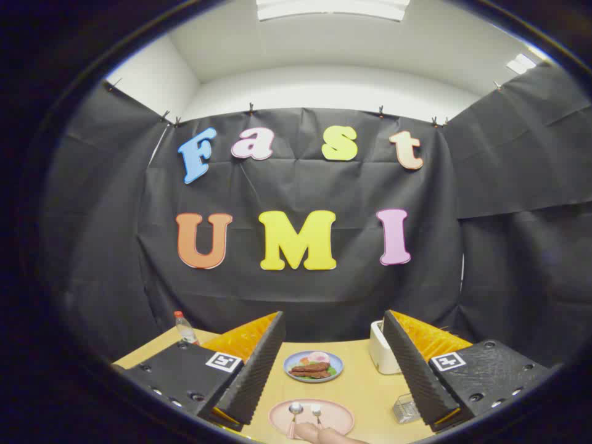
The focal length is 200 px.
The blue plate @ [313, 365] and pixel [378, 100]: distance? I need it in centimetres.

Close to 161.5 centimetres.

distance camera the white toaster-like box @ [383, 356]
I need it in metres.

The white toaster-like box @ [383, 356] sits about 0.411 metres away.

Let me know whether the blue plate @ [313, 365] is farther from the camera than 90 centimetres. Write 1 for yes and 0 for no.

0

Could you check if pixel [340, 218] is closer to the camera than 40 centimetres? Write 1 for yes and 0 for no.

0

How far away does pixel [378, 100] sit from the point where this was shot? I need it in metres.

Depth: 0.979 metres.

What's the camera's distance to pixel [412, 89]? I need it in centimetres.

97.8 centimetres or so.

